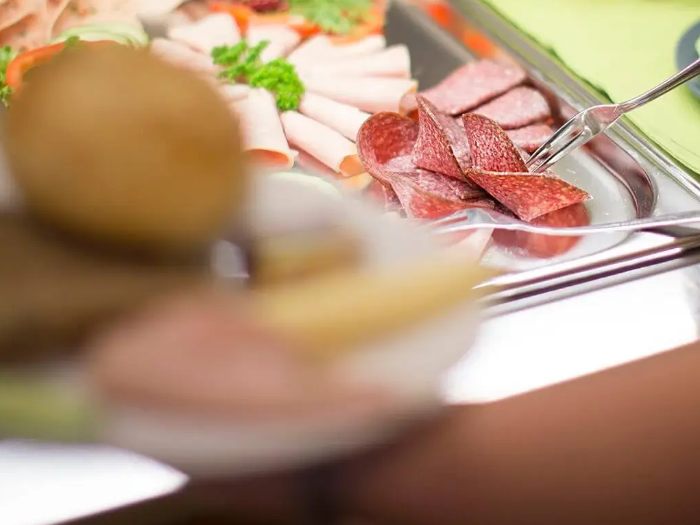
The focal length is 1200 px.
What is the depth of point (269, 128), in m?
1.224
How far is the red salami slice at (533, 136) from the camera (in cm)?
125.0
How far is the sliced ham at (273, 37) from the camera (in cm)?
142.3
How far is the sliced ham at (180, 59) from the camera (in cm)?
135.2
